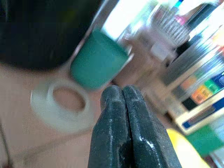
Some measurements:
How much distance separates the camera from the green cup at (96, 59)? The depth is 9 inches.
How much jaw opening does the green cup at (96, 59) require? Probably around 3 inches.
